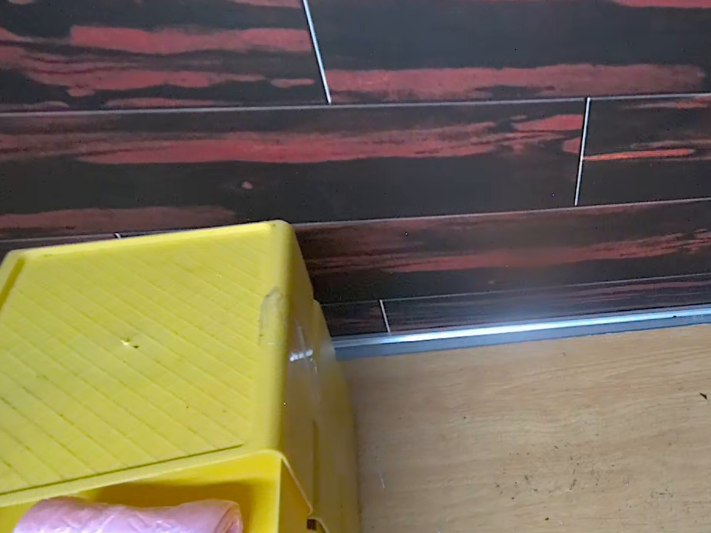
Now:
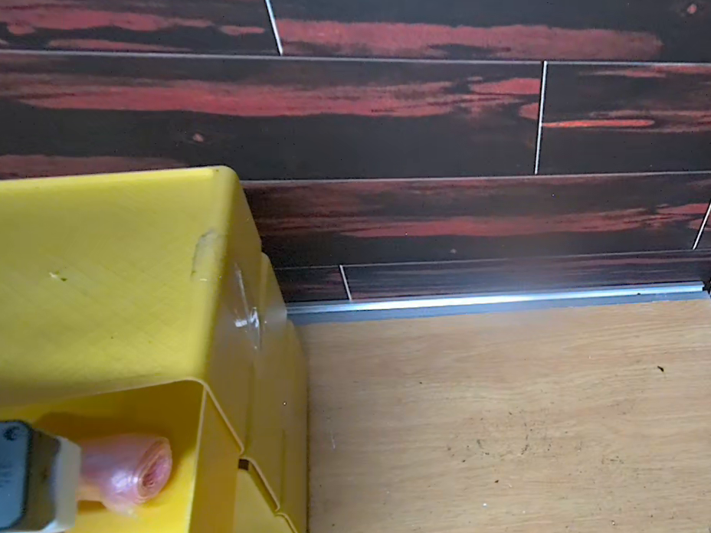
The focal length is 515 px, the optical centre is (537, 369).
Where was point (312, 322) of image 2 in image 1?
[354, 356]
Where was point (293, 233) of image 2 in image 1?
[337, 272]
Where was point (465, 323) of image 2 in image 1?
[504, 354]
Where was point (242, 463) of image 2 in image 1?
[310, 523]
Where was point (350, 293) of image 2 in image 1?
[389, 326]
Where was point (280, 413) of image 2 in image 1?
[336, 461]
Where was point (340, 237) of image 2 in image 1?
[382, 273]
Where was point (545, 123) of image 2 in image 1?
[587, 157]
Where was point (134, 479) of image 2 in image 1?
out of view
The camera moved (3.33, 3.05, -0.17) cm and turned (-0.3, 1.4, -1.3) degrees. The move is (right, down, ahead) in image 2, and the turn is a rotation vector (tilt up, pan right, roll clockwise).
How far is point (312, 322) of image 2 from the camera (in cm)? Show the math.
In image 1: (354, 356)
Lens distortion: small
Corrected for the turn = (354, 356) rotated by (0.3, -1.4, 1.3) degrees = (340, 349)
Parallax in x = 340 - 312 = 28 px
Pixels from centre = 340 - 537 = -197 px
Depth = (focal length * move right - pixels from centre * move ahead) / parallax = (515 * 3.33 - (-197) * (-0.17)) / 28 = (1714.95 - 33.49) / 28 = 1681.46 / 28 = 60.1 cm
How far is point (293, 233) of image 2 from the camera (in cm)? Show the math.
In image 1: (337, 272)
Lens distortion: small, but non-square pixels can throw off triangulation
Depth ~ 56.8 cm
